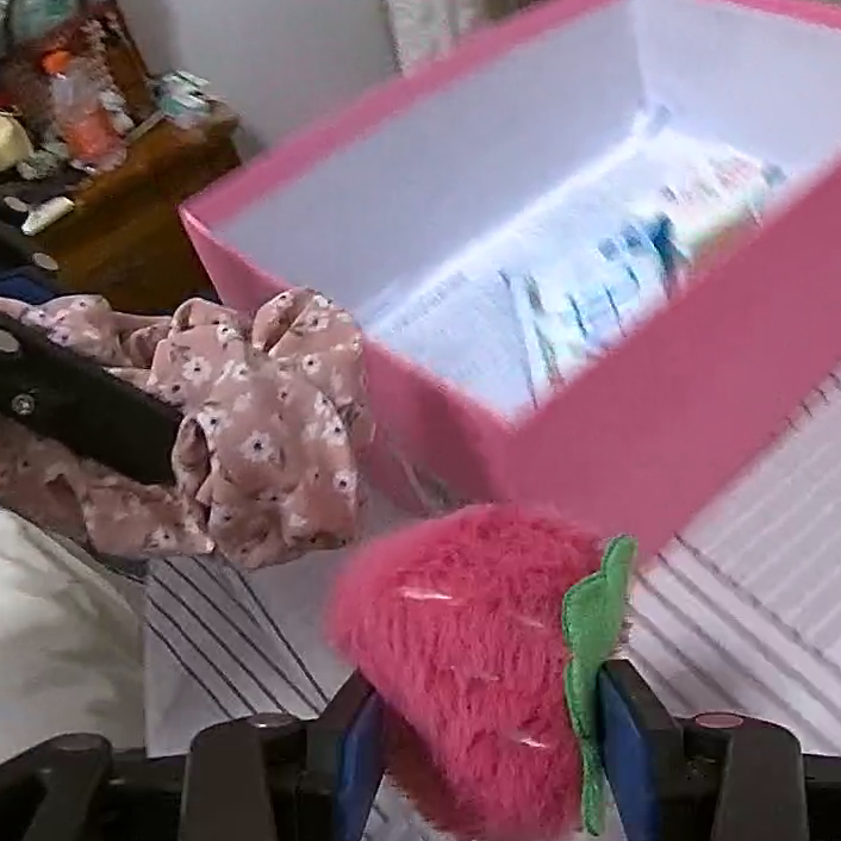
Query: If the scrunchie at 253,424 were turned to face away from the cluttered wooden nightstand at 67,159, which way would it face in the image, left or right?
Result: Right
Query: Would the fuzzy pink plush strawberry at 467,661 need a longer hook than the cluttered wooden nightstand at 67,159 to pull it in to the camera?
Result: No
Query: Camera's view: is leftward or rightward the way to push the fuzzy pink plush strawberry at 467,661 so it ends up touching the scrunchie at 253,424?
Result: Leftward
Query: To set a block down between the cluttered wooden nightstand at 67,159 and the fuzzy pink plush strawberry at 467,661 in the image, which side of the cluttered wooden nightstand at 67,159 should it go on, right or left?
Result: Right
